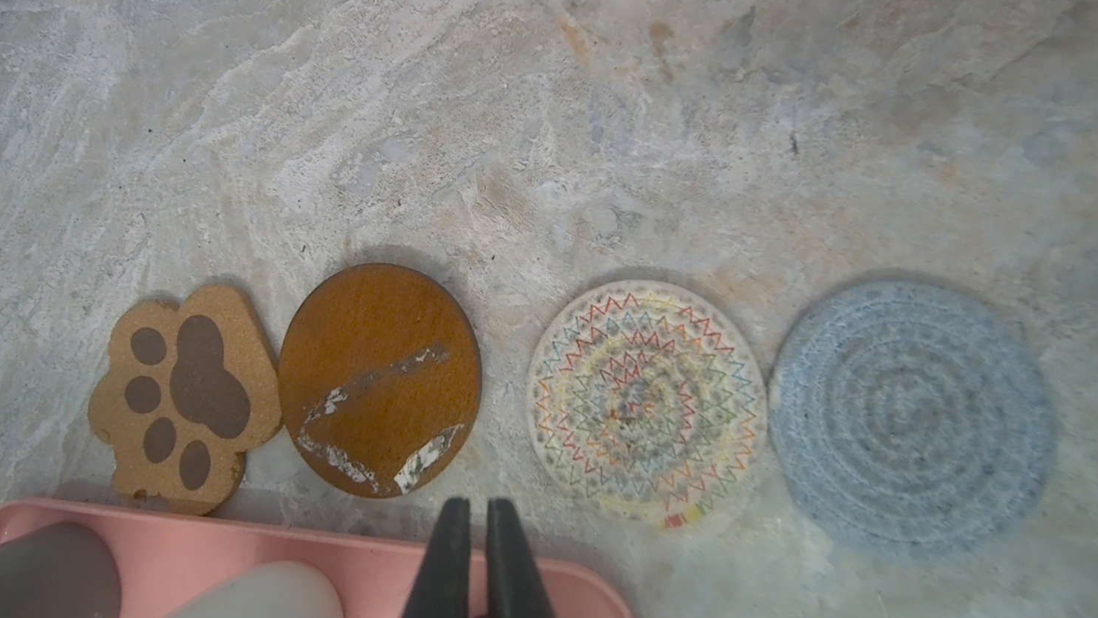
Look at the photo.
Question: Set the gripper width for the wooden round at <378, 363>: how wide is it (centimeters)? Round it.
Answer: 11

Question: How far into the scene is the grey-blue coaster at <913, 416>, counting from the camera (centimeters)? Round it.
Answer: 22

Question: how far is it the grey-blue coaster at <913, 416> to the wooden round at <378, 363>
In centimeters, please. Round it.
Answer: 25

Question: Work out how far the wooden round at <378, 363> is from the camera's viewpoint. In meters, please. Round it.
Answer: 0.26

